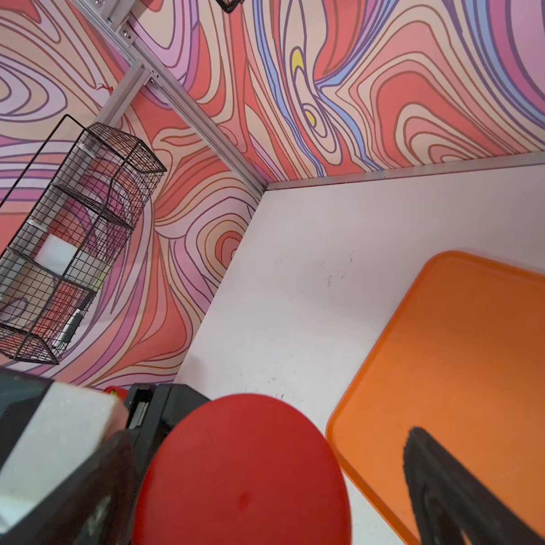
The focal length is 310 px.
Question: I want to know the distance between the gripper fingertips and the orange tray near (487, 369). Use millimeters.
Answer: 357

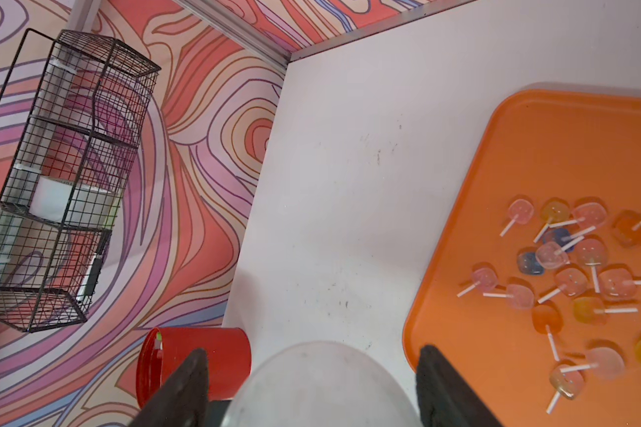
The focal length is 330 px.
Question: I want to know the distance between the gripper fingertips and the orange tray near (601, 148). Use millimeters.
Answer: 346

